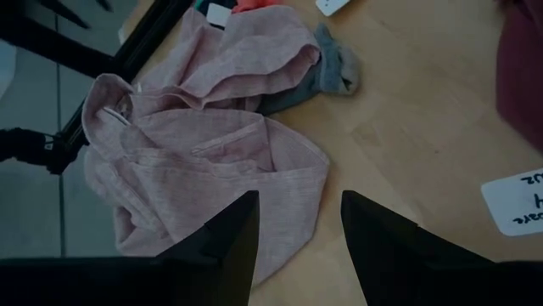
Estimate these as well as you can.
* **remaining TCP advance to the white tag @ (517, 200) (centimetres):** 5.6
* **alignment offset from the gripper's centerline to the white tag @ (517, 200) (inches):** right by 5.7 and down by 1.3
